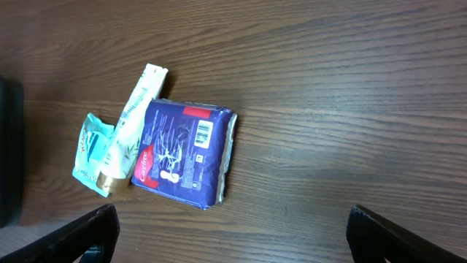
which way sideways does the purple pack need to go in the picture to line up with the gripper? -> right
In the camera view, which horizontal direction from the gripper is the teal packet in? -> left
